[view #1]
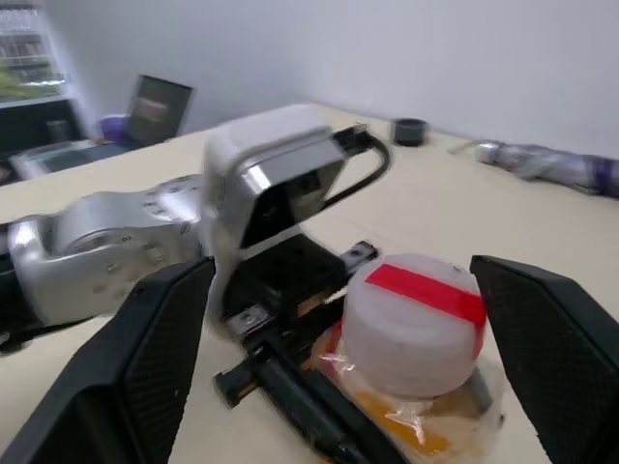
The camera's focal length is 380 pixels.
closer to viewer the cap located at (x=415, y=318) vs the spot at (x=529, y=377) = spot at (x=529, y=377)
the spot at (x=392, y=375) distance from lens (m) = 0.112
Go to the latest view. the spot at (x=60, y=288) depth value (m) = 0.183
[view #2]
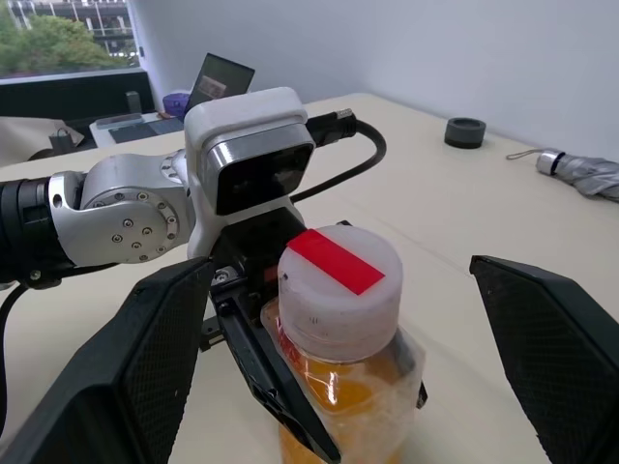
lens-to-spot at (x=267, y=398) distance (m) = 0.135
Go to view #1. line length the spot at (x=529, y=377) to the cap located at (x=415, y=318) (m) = 0.035
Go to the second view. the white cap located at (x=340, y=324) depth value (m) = 0.113
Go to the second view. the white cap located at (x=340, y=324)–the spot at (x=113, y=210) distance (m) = 0.162
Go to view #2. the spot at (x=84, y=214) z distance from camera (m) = 0.213
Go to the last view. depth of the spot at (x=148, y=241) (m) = 0.236
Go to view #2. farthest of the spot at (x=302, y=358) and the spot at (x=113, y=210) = spot at (x=113, y=210)
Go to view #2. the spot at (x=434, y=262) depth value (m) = 0.390
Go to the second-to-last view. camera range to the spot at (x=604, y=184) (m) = 0.496
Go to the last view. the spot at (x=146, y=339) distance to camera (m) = 0.063
